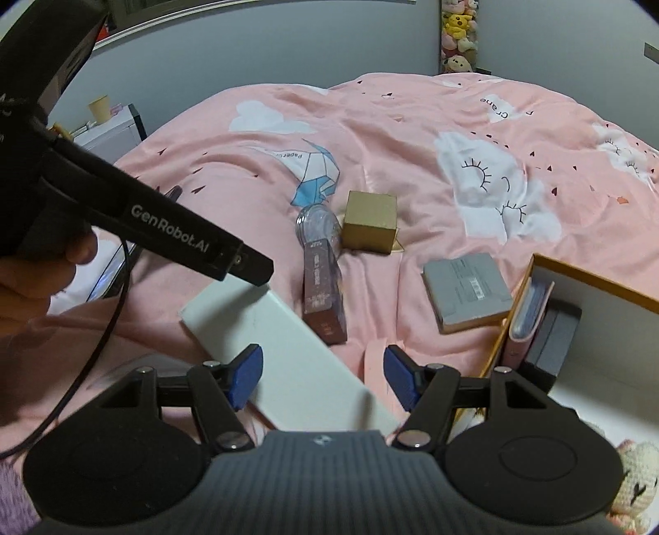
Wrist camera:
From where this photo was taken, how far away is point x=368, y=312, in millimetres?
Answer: 308 millimetres
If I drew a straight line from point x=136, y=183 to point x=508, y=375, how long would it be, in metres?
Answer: 0.136 metres
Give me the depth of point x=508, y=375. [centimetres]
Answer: 8.1 centimetres
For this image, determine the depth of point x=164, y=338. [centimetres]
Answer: 18.3 centimetres
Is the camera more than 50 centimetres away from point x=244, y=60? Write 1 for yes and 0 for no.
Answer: 1
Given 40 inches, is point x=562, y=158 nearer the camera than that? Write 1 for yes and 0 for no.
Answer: 1
